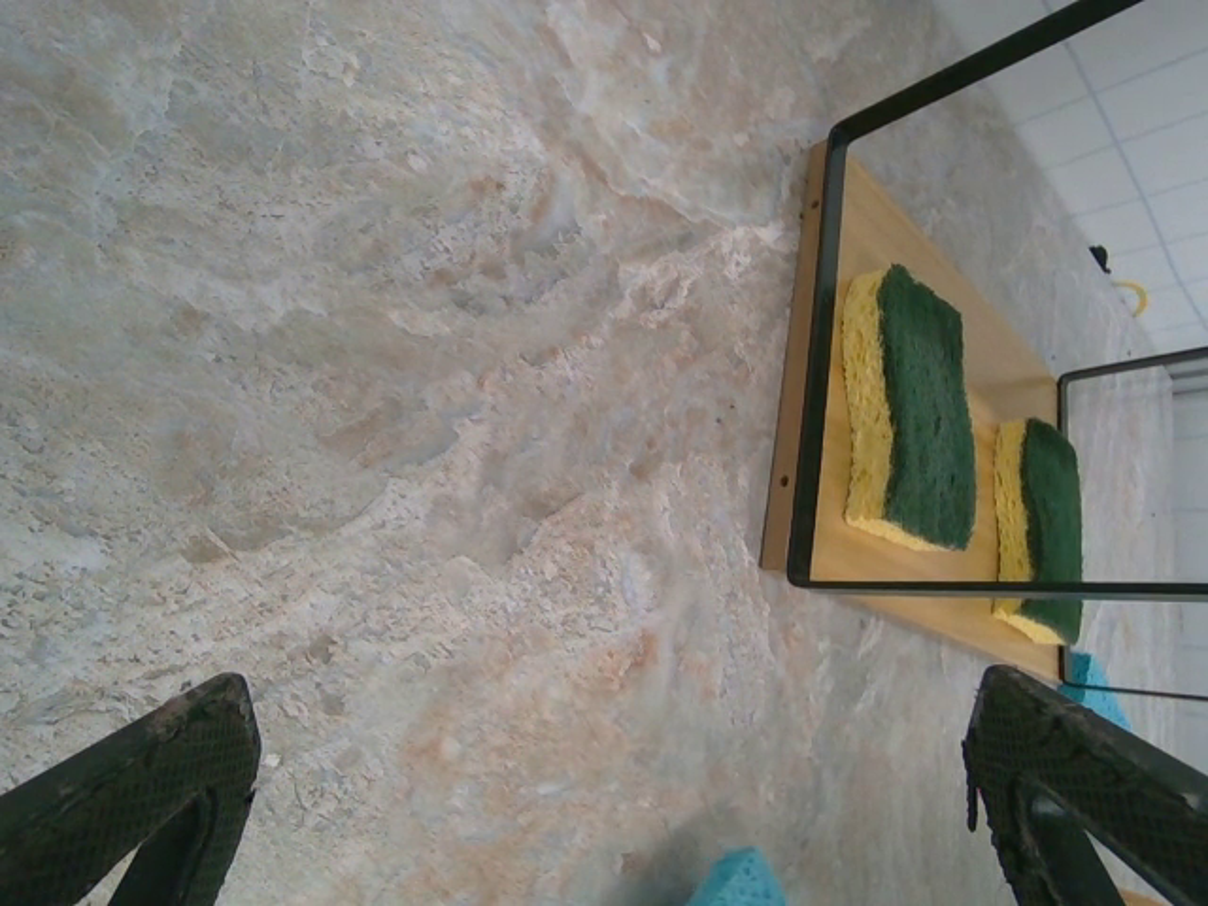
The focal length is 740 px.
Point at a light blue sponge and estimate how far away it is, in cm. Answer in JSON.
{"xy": [740, 878], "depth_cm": 23.0}
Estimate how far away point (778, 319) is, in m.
0.305
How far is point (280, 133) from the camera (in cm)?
17.7
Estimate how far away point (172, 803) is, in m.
0.078
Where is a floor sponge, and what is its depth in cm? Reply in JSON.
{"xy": [912, 495], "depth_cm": 29.4}
